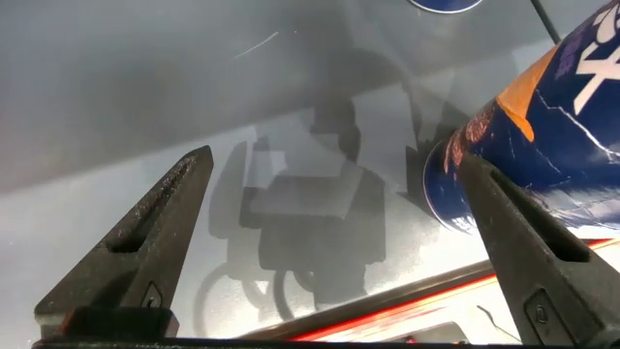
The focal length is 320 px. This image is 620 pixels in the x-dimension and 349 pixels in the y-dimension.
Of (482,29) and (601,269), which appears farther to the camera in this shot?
(482,29)

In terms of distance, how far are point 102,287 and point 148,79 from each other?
0.181 metres

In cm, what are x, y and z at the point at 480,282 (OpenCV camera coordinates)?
(9.9, 6.1, 18.3)

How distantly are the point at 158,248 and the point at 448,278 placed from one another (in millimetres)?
166

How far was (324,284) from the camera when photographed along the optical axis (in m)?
0.188

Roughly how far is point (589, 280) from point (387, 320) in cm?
12.3

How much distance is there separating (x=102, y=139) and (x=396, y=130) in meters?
0.193

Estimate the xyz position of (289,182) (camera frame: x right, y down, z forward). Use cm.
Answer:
(-1.3, 0.3, 20.0)

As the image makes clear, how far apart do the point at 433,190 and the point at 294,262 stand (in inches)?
3.64

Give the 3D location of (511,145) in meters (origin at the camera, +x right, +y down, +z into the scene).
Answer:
(0.070, -0.011, 0.108)

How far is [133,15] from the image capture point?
222 mm

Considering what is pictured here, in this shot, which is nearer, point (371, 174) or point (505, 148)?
point (505, 148)

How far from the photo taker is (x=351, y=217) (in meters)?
0.196

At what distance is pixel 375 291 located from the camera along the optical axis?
186 millimetres

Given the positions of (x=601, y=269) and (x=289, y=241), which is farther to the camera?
(x=289, y=241)

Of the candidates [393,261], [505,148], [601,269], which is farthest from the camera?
[393,261]

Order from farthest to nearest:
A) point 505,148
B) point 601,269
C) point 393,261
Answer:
point 393,261
point 505,148
point 601,269

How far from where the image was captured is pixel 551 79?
92 millimetres

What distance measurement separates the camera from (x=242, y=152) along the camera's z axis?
0.203 metres

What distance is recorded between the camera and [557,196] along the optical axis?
98mm

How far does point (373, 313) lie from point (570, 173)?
0.127 meters

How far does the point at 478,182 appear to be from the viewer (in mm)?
114

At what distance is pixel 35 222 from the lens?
0.196 metres
